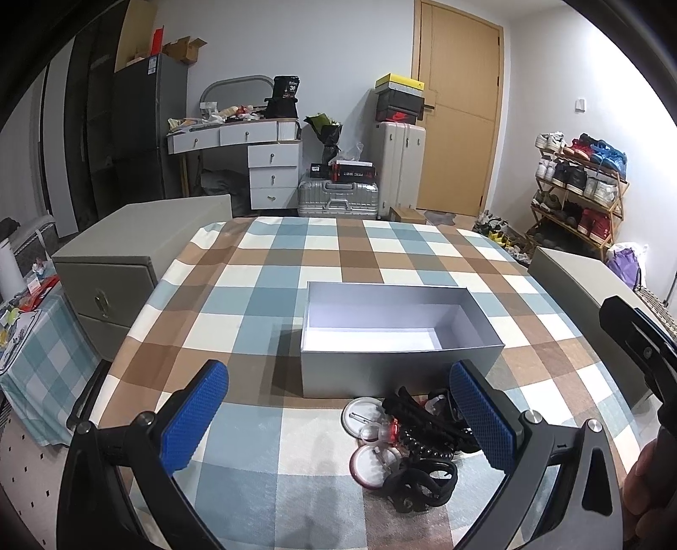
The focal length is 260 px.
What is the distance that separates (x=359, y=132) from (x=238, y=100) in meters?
1.017

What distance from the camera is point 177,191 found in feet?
5.433

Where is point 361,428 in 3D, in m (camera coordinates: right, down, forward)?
(0.019, 0.117, 0.196)

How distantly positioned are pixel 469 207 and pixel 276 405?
2.581 meters

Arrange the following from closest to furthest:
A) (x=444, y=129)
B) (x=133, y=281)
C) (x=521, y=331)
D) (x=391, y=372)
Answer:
1. (x=391, y=372)
2. (x=521, y=331)
3. (x=133, y=281)
4. (x=444, y=129)

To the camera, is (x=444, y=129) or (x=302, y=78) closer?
(x=302, y=78)

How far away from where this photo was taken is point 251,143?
1.430m

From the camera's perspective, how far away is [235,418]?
19.6 centimetres

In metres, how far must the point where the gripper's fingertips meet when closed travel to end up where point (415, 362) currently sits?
0.097

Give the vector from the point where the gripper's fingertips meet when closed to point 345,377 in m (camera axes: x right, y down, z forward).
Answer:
(0.006, 0.038, 0.076)

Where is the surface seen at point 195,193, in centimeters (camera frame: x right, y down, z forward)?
(-111.8, -74.5, 170.7)

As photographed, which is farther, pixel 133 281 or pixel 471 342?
pixel 133 281

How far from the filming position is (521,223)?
1.773 m

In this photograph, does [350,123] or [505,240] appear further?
[350,123]

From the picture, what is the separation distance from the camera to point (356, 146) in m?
1.596

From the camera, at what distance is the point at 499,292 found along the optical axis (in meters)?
0.390

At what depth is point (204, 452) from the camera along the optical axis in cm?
16.3

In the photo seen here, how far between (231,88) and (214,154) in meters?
0.587

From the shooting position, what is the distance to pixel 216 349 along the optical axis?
25.9 centimetres

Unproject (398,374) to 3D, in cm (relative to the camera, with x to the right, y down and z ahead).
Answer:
(5.0, 7.1, 20.8)

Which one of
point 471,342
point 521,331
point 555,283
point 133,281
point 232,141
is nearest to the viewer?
point 471,342

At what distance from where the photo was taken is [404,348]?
281 millimetres

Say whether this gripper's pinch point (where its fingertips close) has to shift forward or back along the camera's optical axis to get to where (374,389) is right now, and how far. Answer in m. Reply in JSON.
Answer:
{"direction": "forward", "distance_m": 0.088}

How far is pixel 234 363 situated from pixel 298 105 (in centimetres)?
208.9

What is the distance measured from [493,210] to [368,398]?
8.528 feet

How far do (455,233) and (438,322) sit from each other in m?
0.389

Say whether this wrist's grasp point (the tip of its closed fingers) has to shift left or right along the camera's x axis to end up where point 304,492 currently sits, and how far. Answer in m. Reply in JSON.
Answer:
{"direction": "left", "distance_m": 0.025}
